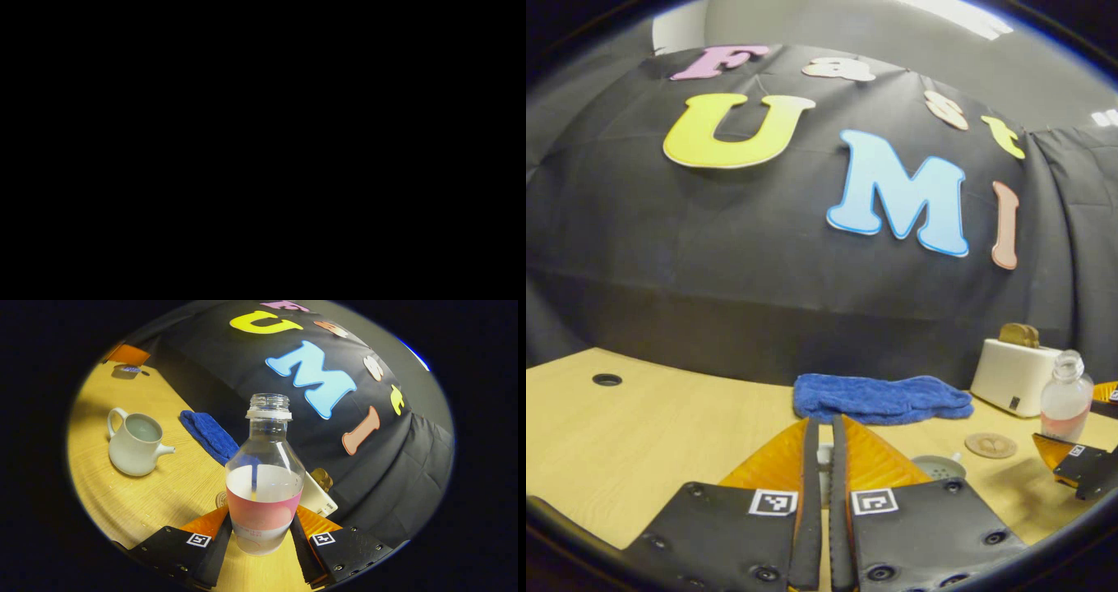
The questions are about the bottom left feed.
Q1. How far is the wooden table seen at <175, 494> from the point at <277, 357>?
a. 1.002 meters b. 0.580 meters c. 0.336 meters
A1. b

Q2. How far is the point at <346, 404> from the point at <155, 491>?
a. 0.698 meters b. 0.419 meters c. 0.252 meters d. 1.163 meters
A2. a

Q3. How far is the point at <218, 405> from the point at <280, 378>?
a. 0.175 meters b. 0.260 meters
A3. b

